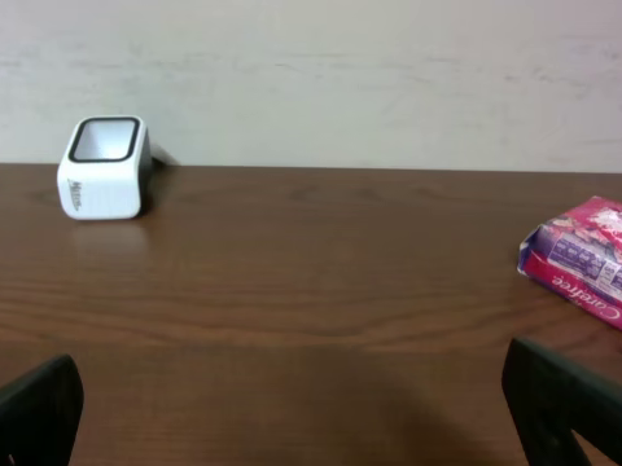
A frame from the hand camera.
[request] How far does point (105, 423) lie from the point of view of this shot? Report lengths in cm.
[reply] ~25.7 cm.
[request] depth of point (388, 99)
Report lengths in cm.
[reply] ~56.5 cm.
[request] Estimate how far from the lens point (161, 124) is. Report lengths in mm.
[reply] ~573 mm.
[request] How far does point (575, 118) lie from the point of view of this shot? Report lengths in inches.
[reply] ~23.2 in.
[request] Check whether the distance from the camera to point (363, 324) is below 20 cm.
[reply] No.
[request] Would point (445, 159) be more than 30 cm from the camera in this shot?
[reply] Yes.
